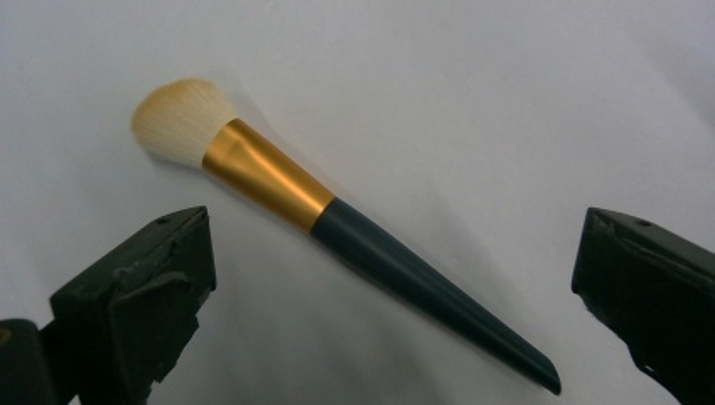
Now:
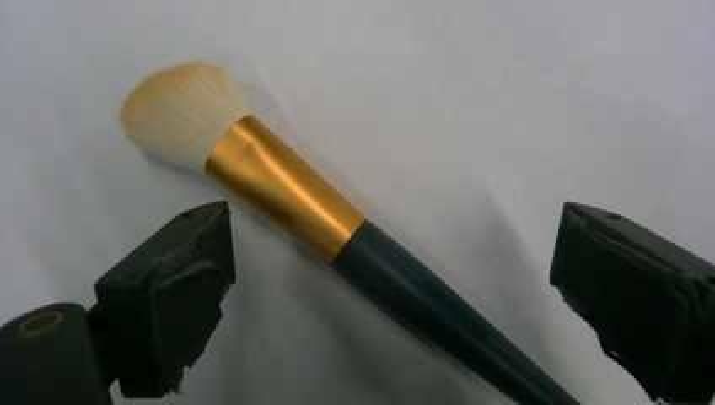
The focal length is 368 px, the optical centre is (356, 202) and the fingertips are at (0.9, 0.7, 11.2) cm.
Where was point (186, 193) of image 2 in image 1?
[183, 187]
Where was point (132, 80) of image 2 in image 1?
[139, 94]
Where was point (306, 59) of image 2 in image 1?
[282, 72]
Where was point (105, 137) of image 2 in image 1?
[116, 145]
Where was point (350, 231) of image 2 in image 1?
[323, 208]
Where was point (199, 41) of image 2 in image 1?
[192, 62]
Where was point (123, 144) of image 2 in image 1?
[132, 147]
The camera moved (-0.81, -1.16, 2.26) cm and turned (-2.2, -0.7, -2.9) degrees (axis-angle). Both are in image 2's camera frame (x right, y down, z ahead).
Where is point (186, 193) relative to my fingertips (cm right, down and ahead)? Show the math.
Same point in image 1: (183, 187)
Lens distortion: small
With the camera's turn undone = (183, 187) rotated by (2.2, 0.7, 2.9) degrees = (189, 164)
Parallax in y = 164 - 193 = -29 px
Pixels from centre = 164 - 202 = -38 px
Depth = (focal length × move down - pixels from centre × move ahead) / parallax = (368 × (-1.16) - (-38) × 2.26) / (-29) = (-426.88 - (-85.88)) / (-29) = -341 / (-29) = 11.8 cm
Right of the camera = (x - centre x) × depth / focal length = (186 - 356) × 11.8 / 368 = -5.5 cm
Down from the camera = (y - centre y) × depth / focal length = (193 - 202) × 11.8 / 368 = -0.3 cm
From the fingertips = (right, down, depth) - fingertips = (-5.5, -0.3, 11.8) - (0.9, 0.7, 11.2) = (-6.4, -1.0, 0.6) cm
If I closed now, would that point be between the fingertips? no
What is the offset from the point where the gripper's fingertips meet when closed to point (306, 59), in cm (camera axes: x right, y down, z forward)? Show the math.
Same point in image 1: (282, 72)
Lens distortion: small
With the camera's turn undone = (282, 72) rotated by (2.2, 0.7, 2.9) degrees = (293, 53)
Parallax in x = 293 - 306 = -13 px
Pixels from centre = 293 - 356 = -63 px
Depth = (focal length × move right - pixels from centre × move ahead) / parallax = (368 × (-0.81) - (-63) × 2.26) / (-13) = (-298.08 - (-142.38)) / (-13) = -155.7 / (-13) = 12.0 cm
Right of the camera = (x - centre x) × depth / focal length = (306 - 356) × 12.0 / 368 = -1.6 cm
Down from the camera = (y - centre y) × depth / focal length = (59 - 202) × 12.0 / 368 = -4.7 cm
From the fingertips = (right, down, depth) - fingertips = (-1.6, -4.7, 12.0) - (0.9, 0.7, 11.2) = (-2.5, -5.4, 0.8) cm
If I closed now, would that point be between the fingertips? no
